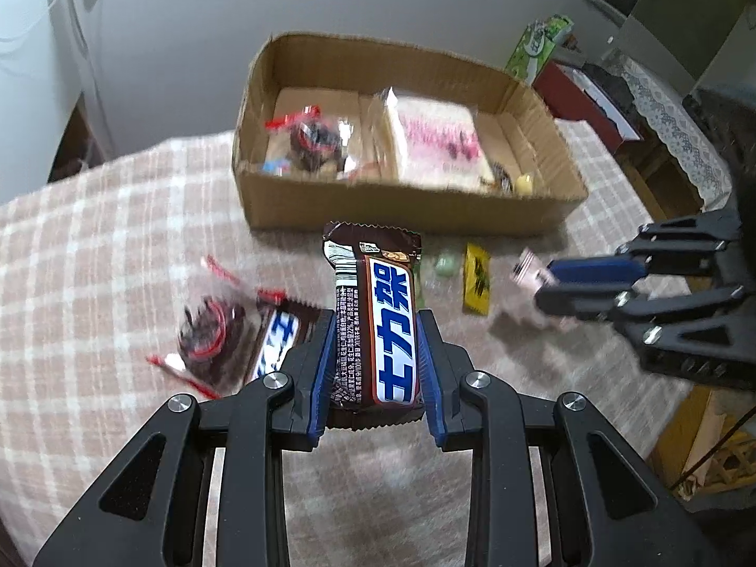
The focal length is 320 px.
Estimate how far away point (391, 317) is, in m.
0.11
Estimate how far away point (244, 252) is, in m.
0.20
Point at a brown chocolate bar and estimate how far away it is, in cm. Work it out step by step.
Position in the image: (372, 260)
Endpoints: (336, 325), (416, 324)
Apparent span = √((416 − 336)² + (325 − 324)²) = 80 px
Physical span ≈ 2.9 cm
Depth = focal length × physical span ÷ apparent span = 320 × 2.9 ÷ 80 = 11.6 cm
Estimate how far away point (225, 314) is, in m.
0.15
